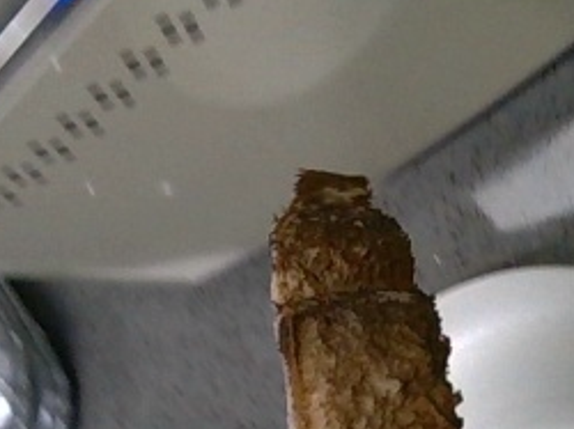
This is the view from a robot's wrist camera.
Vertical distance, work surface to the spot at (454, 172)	0.000 meters
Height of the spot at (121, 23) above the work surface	0.158 meters
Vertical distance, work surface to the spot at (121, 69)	0.149 meters
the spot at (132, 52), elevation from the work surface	0.150 meters
